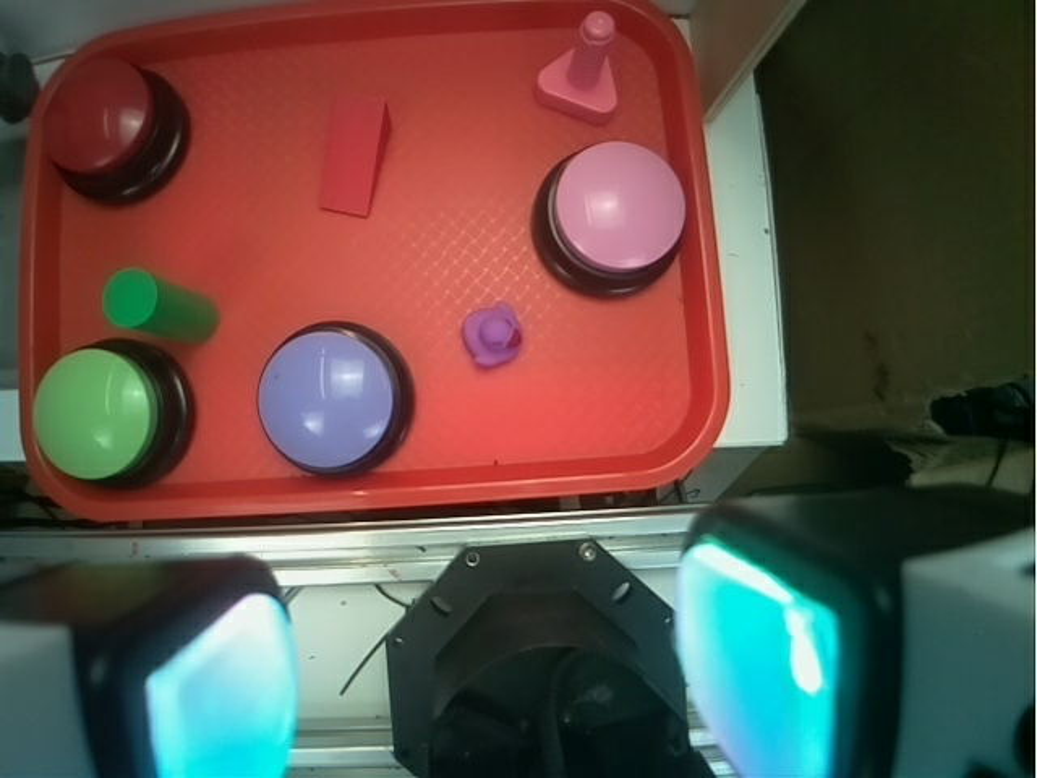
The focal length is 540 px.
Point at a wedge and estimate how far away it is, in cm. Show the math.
Location: (355, 154)
Opposite edges: (344, 212), (364, 96)
Apparent span = √((364 - 344)² + (212 - 96)²) = 118 px
True span ≈ 7.1 cm
Depth = focal length × true span / apparent span = 540 × 7.1 / 118 = 32.5 cm
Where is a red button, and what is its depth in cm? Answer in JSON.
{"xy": [106, 119], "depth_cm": 28.2}
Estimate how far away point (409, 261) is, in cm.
30.8
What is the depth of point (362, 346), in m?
0.27
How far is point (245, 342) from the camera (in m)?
0.30
